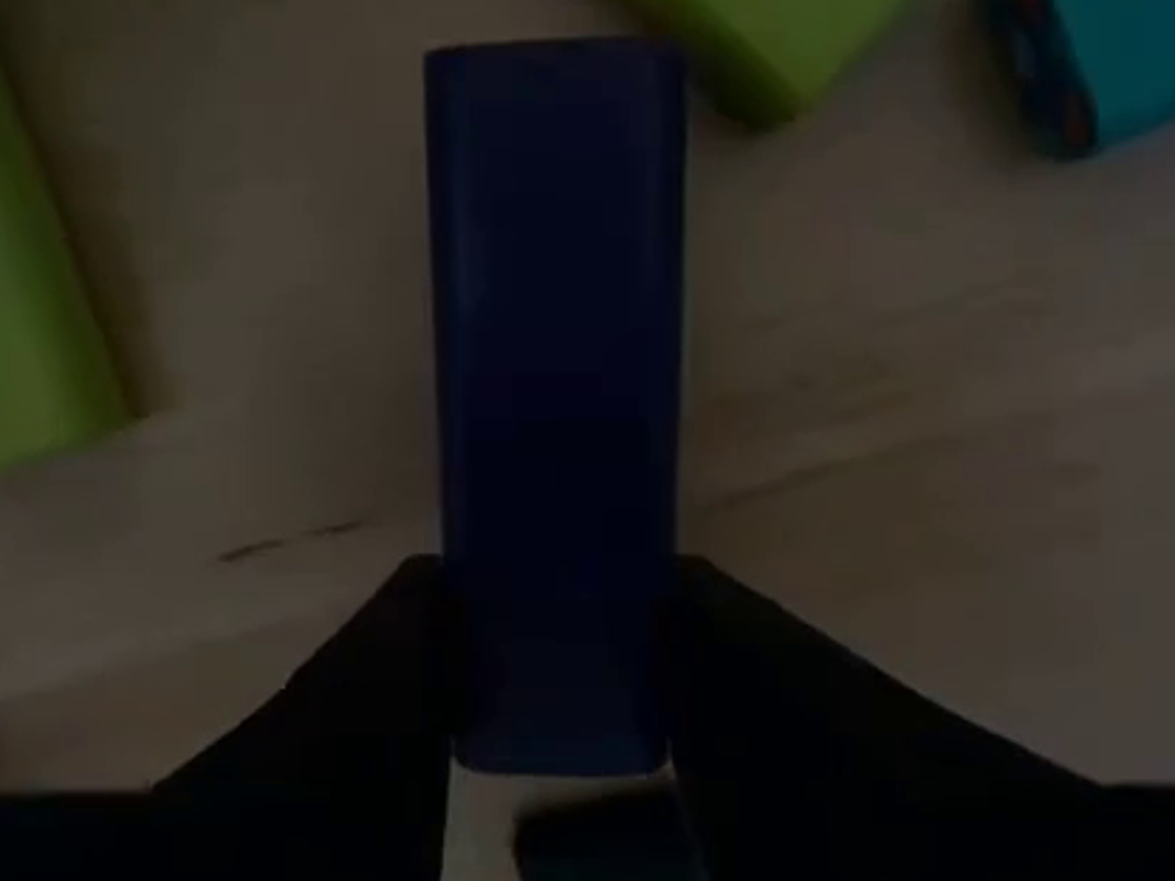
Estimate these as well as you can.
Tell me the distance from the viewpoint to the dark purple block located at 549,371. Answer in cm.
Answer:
8.9 cm
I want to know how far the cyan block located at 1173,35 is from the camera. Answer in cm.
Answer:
9.7 cm
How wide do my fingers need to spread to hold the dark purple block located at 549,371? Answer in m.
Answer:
0.024 m
